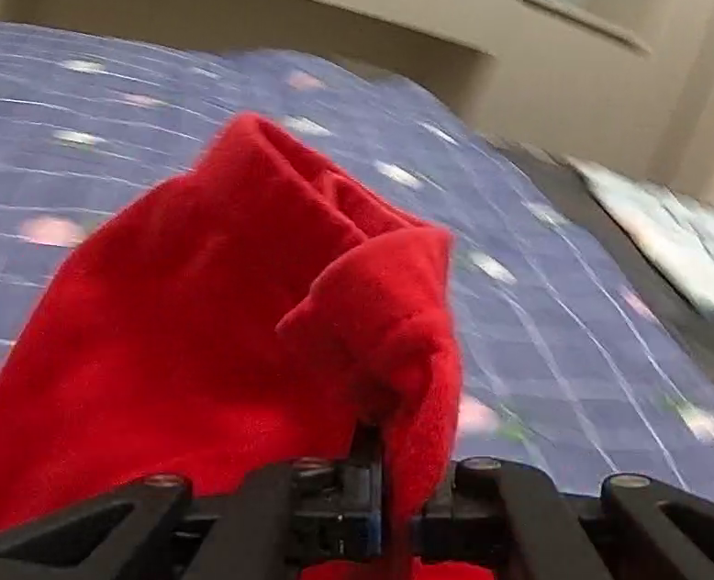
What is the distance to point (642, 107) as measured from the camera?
1926 mm

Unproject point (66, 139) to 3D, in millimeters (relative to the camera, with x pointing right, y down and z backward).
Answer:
(-320, -162, -685)

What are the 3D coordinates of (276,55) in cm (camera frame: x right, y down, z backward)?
(-14.9, -42.3, -118.0)

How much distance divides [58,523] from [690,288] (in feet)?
3.23

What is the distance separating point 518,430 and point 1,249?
15.79 inches

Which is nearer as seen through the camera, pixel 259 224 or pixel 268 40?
pixel 259 224

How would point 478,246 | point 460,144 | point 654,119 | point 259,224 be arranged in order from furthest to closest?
point 654,119 > point 460,144 > point 478,246 > point 259,224

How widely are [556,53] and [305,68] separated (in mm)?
961

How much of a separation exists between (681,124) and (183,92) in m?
1.69

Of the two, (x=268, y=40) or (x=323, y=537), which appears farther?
(x=268, y=40)

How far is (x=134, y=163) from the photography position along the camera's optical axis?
2.233 feet

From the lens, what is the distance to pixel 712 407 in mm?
556

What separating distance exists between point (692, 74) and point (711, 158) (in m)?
0.33

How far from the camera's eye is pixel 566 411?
0.50m

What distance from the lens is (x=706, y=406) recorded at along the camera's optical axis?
557 millimetres

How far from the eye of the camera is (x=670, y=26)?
1801mm

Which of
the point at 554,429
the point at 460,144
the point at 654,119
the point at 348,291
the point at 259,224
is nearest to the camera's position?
the point at 348,291

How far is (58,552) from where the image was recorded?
0.259 feet

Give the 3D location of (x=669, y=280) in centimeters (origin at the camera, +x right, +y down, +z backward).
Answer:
(47.0, -1.2, -95.3)

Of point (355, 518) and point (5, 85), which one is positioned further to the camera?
point (5, 85)

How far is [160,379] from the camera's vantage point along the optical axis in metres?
0.18

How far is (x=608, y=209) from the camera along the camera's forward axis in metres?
1.17

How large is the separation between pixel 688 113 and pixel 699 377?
168.7cm
